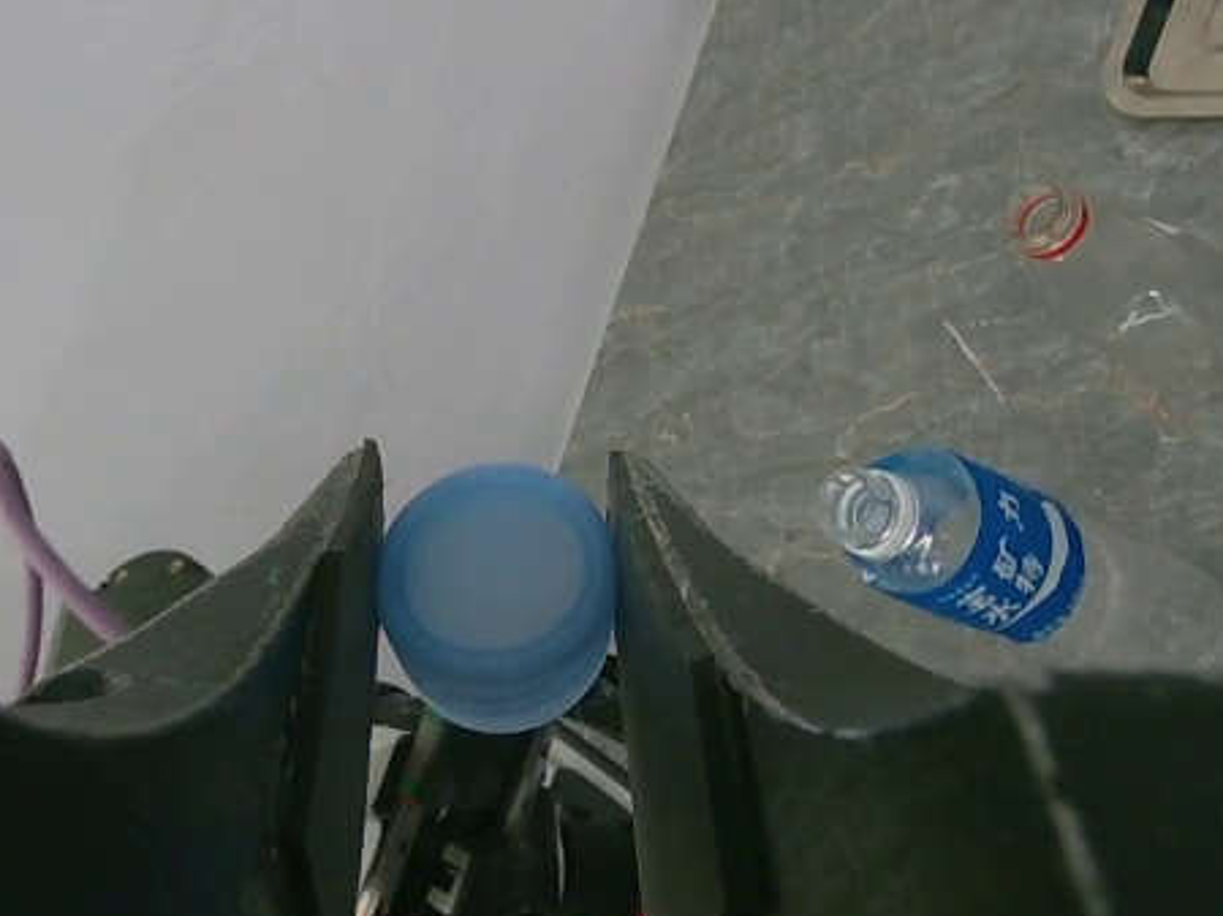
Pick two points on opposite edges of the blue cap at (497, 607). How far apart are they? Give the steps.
Real size ≈ 3.4 cm
Edge pixels: (497, 463), (497, 732)
Size in the image = 732 - 463 = 269 px
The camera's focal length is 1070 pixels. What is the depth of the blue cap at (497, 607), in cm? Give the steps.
Depth = focal length × real size / size in the image = 1070 × 3.4 / 269 = 13.5 cm
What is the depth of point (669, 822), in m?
0.095
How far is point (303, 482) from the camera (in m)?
0.876
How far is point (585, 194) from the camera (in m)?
0.991
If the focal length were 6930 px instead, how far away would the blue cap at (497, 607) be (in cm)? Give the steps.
Depth = focal length × real size / size in the image = 6930 × 3.4 / 269 = 87.6 cm
